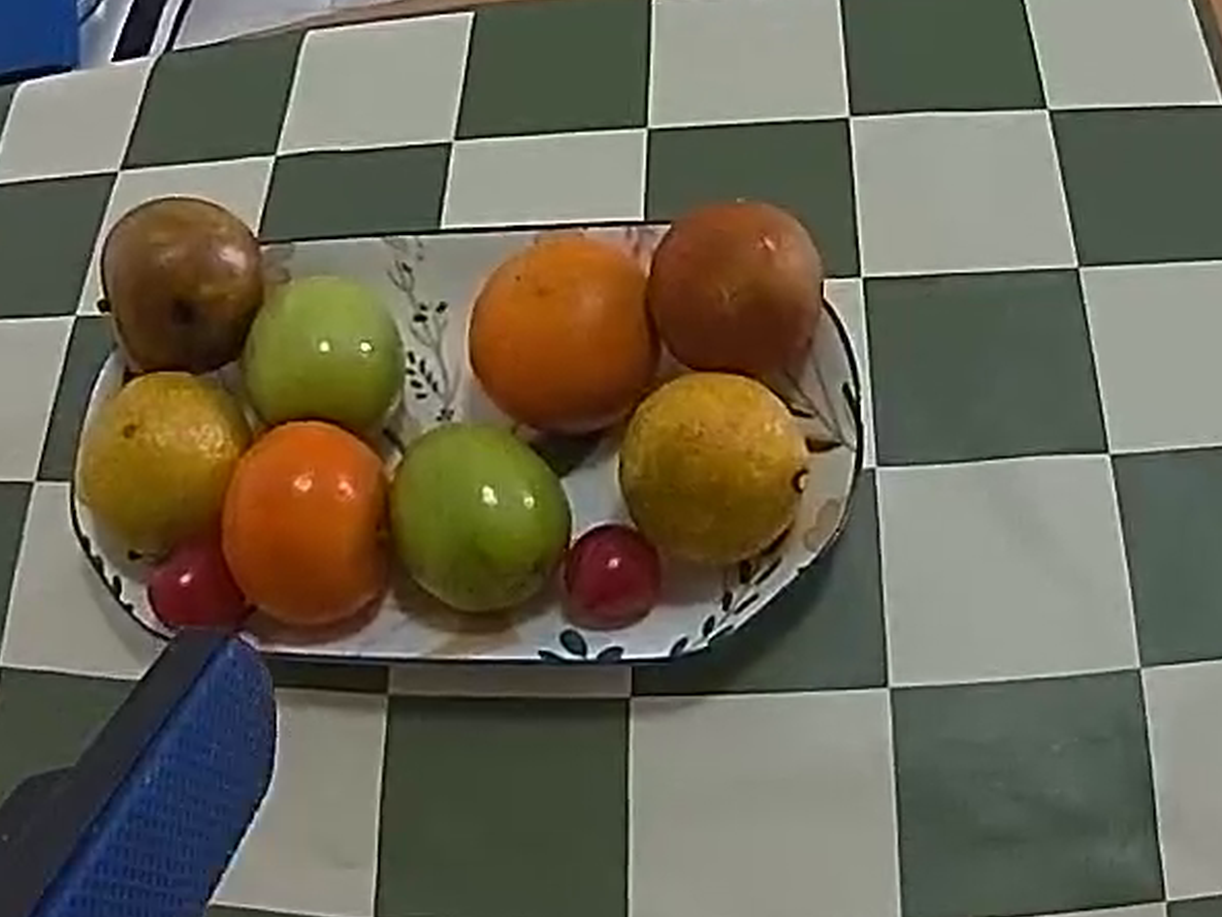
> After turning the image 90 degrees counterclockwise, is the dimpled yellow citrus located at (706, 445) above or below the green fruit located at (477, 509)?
above
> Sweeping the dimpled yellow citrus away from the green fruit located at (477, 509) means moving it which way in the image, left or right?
right
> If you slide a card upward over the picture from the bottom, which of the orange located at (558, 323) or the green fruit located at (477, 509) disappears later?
the orange
